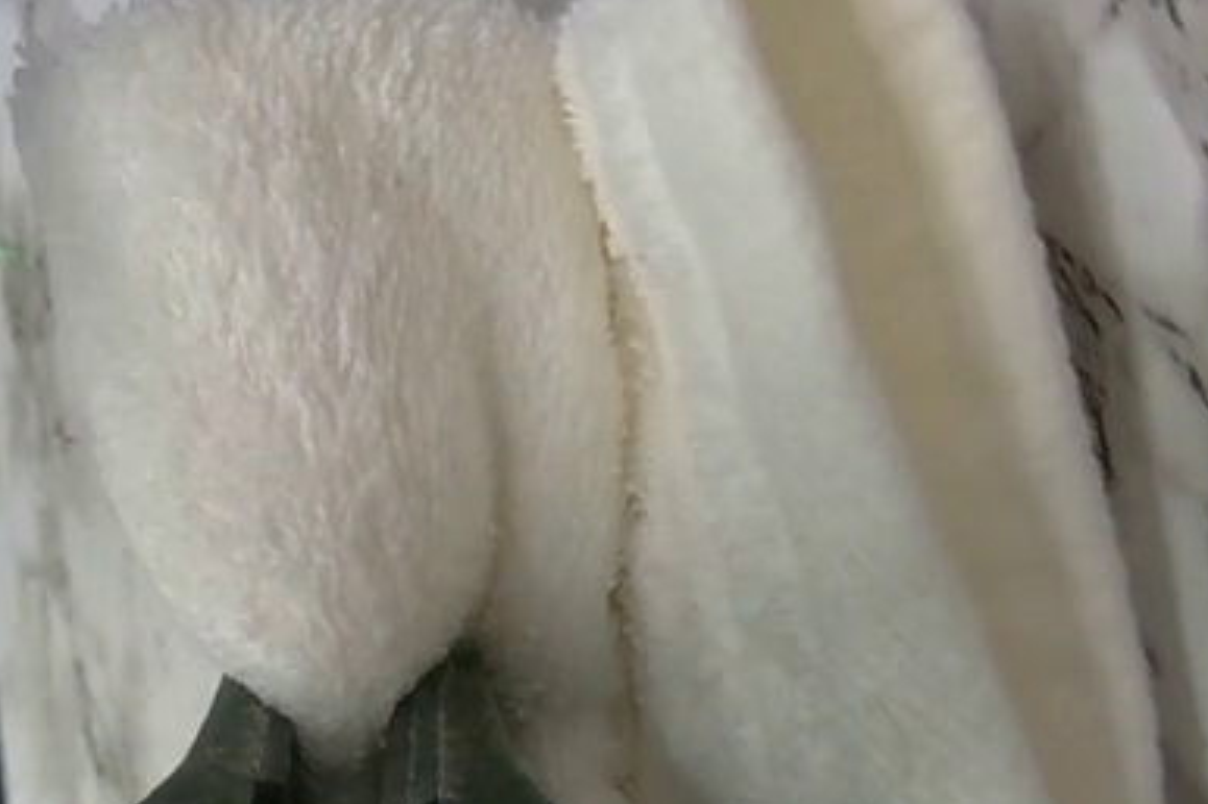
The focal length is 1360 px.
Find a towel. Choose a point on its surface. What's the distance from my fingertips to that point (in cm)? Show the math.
Where the fingertips would meet: pixel (370, 674), depth ≈ 14.9 cm
Towel: pixel (555, 326), depth ≈ 12.5 cm
Ahead = object depth - fingertip depth = 12.5 - 14.9 = -2.4 cm
Right of the fingertips ≈ 1.8 cm
Down from the fingertips ≈ -3.5 cm
Straight-line distance = sqrt(ahead^2 + right^2 + down^2) = sqrt((-2.4)^2 + 1.8^2 + (-3.5)^2) = 4.6 cm
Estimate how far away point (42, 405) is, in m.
0.346
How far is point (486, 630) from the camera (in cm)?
13.1
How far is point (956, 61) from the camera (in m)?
0.107
